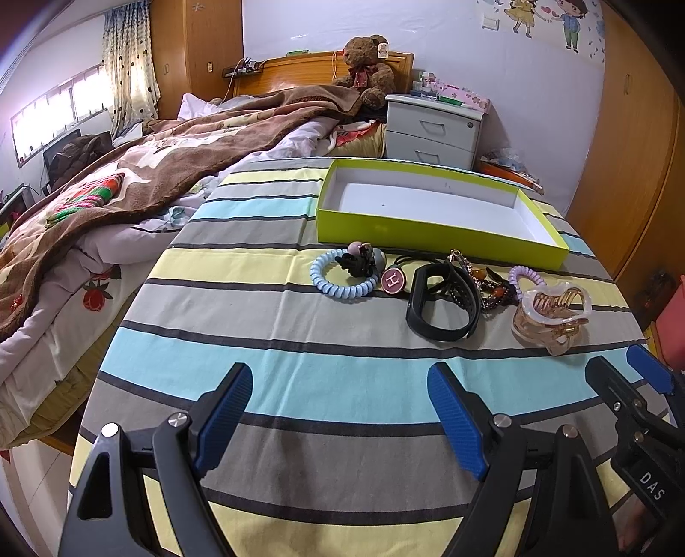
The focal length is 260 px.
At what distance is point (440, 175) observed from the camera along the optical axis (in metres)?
0.32

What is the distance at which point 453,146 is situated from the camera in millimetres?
863

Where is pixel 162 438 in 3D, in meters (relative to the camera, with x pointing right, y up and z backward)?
(-0.056, -0.045, -0.060)

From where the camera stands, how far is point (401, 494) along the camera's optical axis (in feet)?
0.34

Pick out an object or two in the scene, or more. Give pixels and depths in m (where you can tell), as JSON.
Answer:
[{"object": "pale blue coil hair tie", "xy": [343, 279]}, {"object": "black wristband", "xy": [441, 309], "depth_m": 0.191}, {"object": "small black clip", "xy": [358, 259], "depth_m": 0.202}, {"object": "table", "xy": [266, 343], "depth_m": 0.170}, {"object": "lilac coil hair tie", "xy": [528, 274]}, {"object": "teddy bear", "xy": [368, 71], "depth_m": 0.907}]

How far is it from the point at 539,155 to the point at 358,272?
150.0cm

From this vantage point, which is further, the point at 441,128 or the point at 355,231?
the point at 441,128

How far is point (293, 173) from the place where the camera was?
1.189ft

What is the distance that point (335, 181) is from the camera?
12.87 inches

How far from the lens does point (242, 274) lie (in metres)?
0.21

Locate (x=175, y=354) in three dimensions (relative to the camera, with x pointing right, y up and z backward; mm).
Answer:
(-117, -43, -159)

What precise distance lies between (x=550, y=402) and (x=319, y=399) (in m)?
0.17

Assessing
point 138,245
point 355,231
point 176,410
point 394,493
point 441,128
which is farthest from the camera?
point 441,128

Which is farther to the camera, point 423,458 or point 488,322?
point 488,322

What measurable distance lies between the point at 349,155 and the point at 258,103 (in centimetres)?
65.1

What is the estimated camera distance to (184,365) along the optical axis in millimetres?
154

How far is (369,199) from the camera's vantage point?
0.30m

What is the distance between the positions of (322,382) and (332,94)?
1249 millimetres
